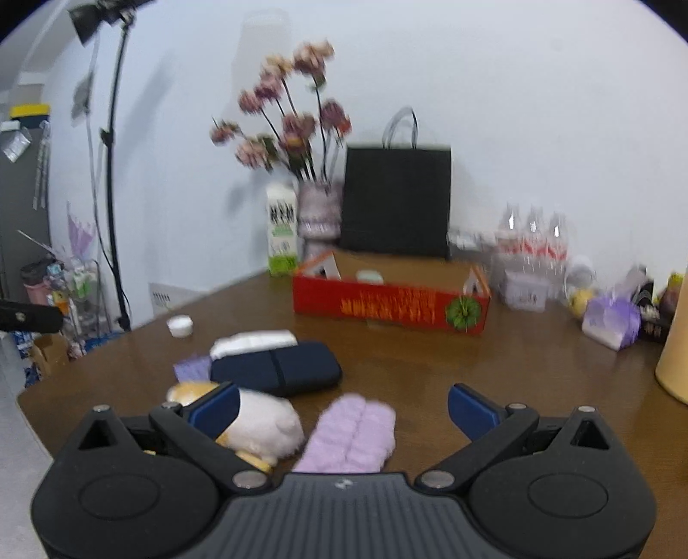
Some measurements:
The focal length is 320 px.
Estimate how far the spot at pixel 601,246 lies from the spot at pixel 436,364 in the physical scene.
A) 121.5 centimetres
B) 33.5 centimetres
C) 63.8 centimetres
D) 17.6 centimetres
C) 63.8 centimetres
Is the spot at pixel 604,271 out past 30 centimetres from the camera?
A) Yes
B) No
A) Yes
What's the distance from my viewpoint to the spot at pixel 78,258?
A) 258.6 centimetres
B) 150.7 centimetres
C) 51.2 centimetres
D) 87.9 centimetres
B) 150.7 centimetres
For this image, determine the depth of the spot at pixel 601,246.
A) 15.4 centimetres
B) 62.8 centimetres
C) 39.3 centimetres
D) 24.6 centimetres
B) 62.8 centimetres
